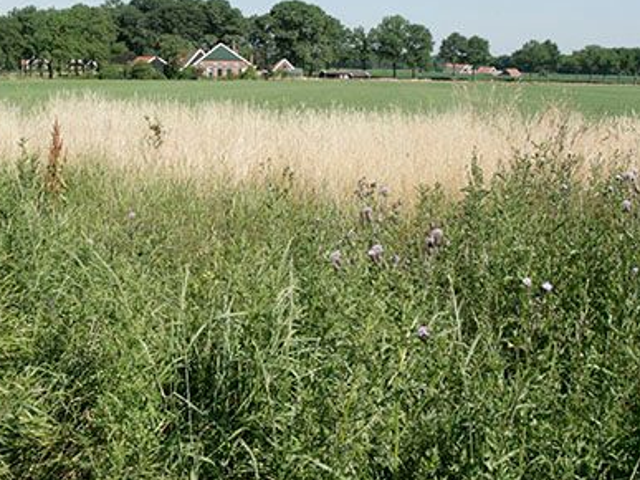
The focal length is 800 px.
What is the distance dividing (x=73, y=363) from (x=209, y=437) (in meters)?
1.06

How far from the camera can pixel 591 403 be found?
2921 mm

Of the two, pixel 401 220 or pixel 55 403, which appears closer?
pixel 55 403

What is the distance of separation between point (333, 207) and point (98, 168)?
386 cm

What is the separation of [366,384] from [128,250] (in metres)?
3.17

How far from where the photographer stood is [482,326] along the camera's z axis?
3649mm

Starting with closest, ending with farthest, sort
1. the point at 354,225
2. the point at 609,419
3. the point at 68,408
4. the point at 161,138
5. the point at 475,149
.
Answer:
the point at 609,419 < the point at 68,408 < the point at 354,225 < the point at 475,149 < the point at 161,138

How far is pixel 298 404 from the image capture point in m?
2.78

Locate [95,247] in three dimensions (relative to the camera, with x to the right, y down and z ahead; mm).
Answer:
(-1461, 39, 5155)

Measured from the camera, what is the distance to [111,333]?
3583 millimetres

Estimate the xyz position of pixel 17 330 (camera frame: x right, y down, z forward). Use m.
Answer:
(-1.71, 0.50, 4.52)

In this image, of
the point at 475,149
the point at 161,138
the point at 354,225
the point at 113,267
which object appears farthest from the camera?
the point at 161,138

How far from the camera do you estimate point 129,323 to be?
11.8 ft

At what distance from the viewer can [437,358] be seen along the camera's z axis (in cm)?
316

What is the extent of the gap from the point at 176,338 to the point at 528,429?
59.5 inches

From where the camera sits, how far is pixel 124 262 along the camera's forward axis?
16.2ft

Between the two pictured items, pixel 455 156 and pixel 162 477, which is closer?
pixel 162 477

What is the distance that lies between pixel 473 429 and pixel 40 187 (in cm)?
586

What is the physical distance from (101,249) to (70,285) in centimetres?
55

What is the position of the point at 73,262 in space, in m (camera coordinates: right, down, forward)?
(-1.54, 0.13, 4.97)

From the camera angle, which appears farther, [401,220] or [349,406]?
[401,220]

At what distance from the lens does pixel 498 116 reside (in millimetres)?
11643

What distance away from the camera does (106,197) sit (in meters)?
7.89
